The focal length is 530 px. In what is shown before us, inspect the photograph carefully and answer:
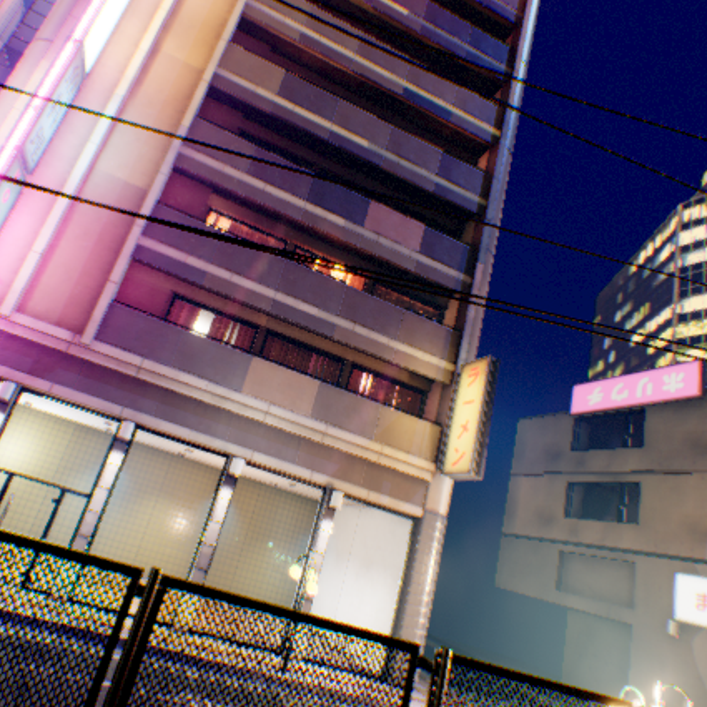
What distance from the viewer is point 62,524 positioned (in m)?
18.1

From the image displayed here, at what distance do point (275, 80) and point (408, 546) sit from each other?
48.7 feet

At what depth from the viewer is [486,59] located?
68.4 ft

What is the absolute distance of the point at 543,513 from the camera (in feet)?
85.0

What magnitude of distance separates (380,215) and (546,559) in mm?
17249

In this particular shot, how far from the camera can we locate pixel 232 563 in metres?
20.2

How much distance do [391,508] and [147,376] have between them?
7828mm

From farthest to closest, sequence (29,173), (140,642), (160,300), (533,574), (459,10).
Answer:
(533,574)
(459,10)
(160,300)
(29,173)
(140,642)

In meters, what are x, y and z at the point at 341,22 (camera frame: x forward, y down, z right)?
(18.34, -11.64, -0.47)

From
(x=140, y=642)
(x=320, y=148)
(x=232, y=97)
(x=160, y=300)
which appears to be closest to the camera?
(x=140, y=642)

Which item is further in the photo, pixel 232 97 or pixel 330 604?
pixel 330 604

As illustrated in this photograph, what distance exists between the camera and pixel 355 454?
50.0 ft

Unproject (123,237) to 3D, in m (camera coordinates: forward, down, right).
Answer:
(13.79, -3.16, -6.26)

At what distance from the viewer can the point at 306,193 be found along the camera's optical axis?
16231mm

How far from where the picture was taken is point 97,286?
1323cm

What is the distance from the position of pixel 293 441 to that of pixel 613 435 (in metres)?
16.7

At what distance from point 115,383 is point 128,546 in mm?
8847

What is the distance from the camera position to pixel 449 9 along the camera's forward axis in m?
22.4

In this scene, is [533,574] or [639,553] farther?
[533,574]

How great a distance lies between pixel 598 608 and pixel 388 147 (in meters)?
18.9

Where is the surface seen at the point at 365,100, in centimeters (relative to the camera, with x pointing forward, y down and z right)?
(1970, -946, 36)

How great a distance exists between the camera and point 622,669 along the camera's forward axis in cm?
2495

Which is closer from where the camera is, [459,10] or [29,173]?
[29,173]
